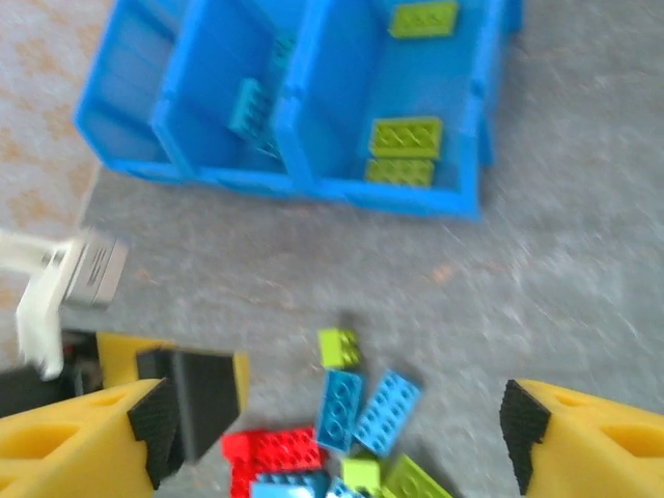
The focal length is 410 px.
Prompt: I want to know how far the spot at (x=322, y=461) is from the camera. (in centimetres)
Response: Depth: 35.3 centimetres.

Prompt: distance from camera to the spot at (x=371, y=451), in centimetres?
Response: The spot at (x=371, y=451) sits about 33.7 centimetres away.

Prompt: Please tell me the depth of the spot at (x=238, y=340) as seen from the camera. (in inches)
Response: Depth: 17.2 inches.

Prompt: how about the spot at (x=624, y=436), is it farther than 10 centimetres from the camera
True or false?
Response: false

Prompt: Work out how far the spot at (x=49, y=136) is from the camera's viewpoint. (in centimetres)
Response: The depth is 62.1 centimetres.

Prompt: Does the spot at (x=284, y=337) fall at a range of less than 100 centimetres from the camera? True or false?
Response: true

